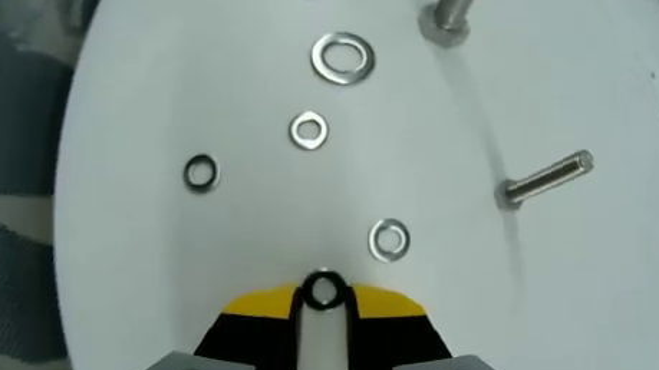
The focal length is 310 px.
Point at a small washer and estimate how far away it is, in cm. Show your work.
Location: (338, 38)
Edge pixels: (312, 58), (374, 58)
Size in the image = 374 - 312 = 62 px
Physical size: about 3.4 cm
Distance from the camera = focal length * physical size / size in the image = 310 * 3.4 / 62 = 17.0 cm
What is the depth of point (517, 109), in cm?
15.2
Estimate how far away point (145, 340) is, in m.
0.111
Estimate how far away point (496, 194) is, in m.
0.135
